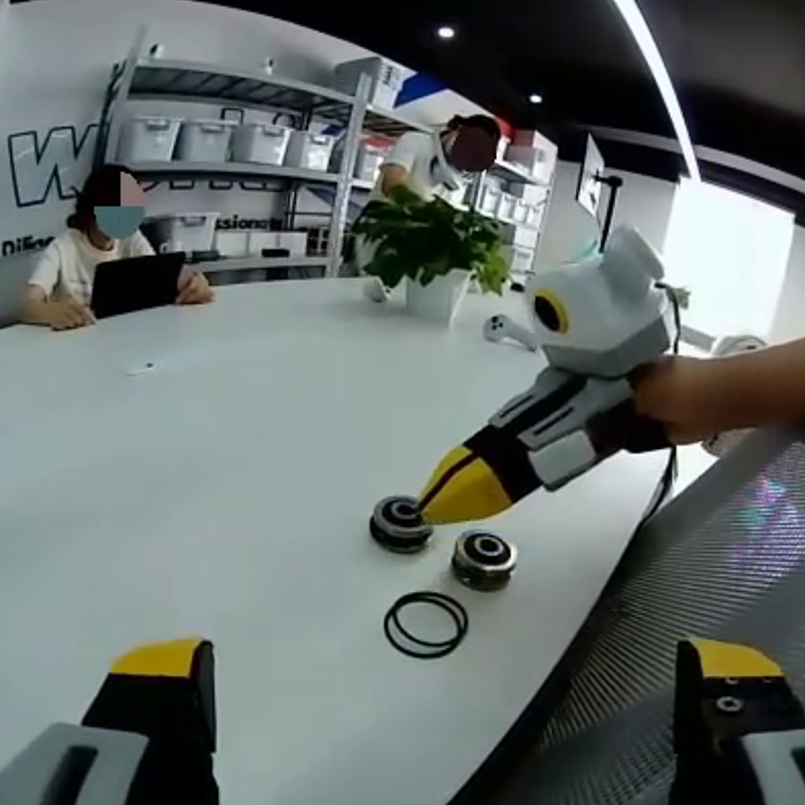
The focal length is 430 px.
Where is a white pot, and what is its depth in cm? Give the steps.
Pixel: (436, 301)
Opposite edges: (406, 304), (463, 295)
Size in pixels = √((463 - 406)² + (304 - 295)²) = 58 px
Actual size ≈ 13.3 cm
Depth = focal length · actual size / size in pixels = 430 · 13.3 / 58 = 98.6 cm
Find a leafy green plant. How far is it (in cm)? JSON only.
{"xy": [425, 240], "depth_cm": 84.6}
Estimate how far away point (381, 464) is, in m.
0.375
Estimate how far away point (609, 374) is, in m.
0.225
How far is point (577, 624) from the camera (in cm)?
25.1
